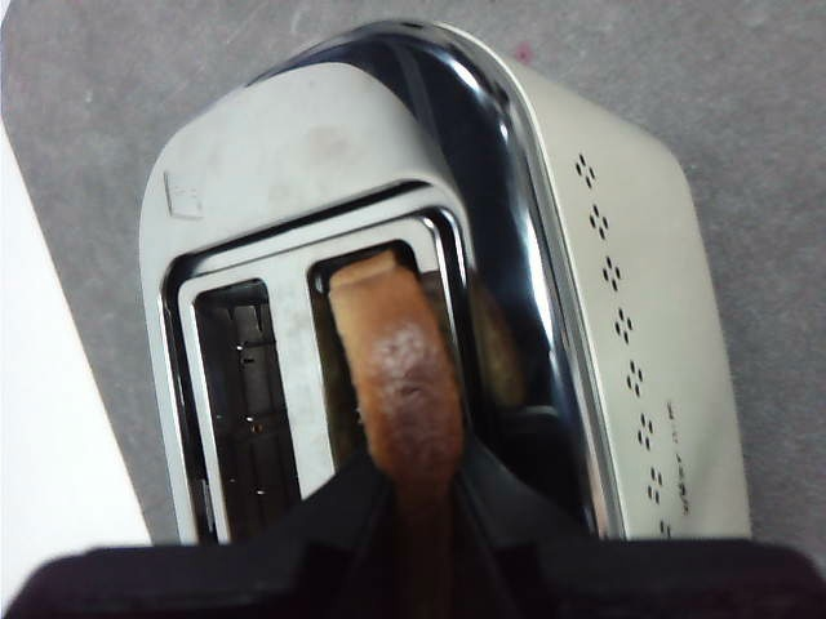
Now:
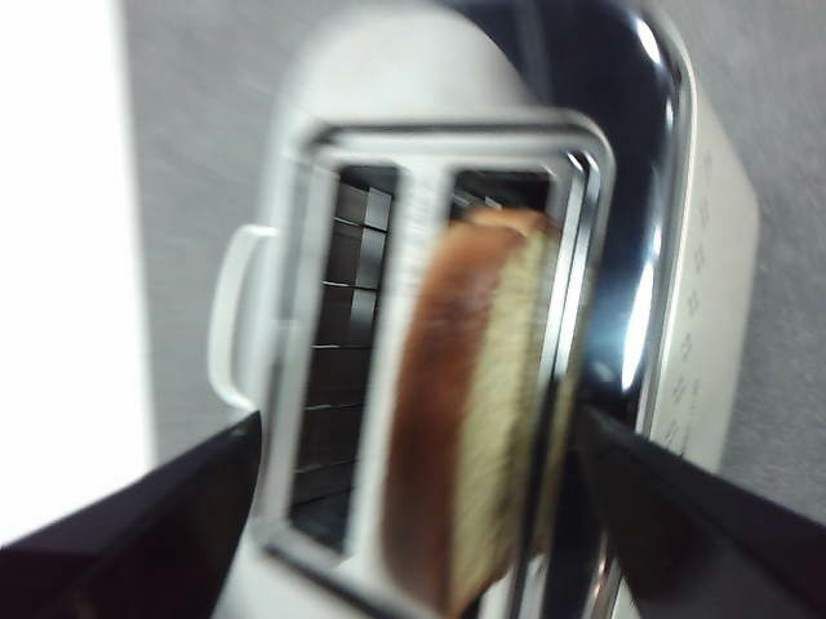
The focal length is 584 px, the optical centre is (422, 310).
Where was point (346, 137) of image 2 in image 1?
[203, 263]
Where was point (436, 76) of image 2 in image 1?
[264, 173]
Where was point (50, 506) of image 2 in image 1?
out of view
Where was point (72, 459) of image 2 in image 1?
out of view
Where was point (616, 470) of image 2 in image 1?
on the gripper
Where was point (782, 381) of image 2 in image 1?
[778, 339]
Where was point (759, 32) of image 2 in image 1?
out of view
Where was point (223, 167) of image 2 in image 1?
hidden
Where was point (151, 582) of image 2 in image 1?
on the gripper
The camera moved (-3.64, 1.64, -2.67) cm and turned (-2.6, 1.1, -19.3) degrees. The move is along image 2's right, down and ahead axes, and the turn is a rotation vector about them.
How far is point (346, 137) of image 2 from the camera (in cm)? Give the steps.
In image 1: (203, 263)
Lens distortion: small
With the camera's turn undone = (203, 263) rotated by (2.6, -1.1, 19.3) degrees = (221, 163)
Parallax in x = 221 − 346 = -125 px
Pixels from centre = 221 − 422 = -201 px
Depth = (focal length × move right − pixels from centre × move ahead) ÷ parallax = (584 × (-3.64) − (-201) × (-2.67)) ÷ (-125) = (-2125.76 − 536.67) ÷ (-125) = -2662.43 ÷ (-125) = 21.3 cm
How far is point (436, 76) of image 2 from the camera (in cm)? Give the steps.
In image 1: (264, 173)
Lens distortion: small
With the camera's turn undone = (264, 173) rotated by (2.6, -1.1, 19.3) degrees = (310, 97)
Parallax in x = 310 − 436 = -126 px
Pixels from centre = 310 − 422 = -112 px
Depth = (focal length × move right − pixels from centre × move ahead) ÷ parallax = (584 × (-3.64) − (-112) × (-2.67)) ÷ (-126) = (-2125.76 − 299.04) ÷ (-126) = -2424.8 ÷ (-126) = 19.2 cm
